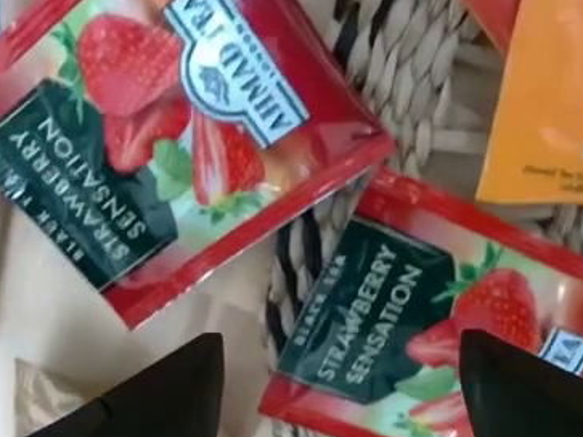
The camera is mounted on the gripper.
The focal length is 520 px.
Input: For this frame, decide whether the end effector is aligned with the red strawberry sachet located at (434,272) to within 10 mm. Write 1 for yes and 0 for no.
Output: 0
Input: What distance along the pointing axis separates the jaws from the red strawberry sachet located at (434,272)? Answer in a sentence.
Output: Looking down the gripper's axis, the fingertips are behind the red strawberry sachet located at (434,272) by 1.2 cm.
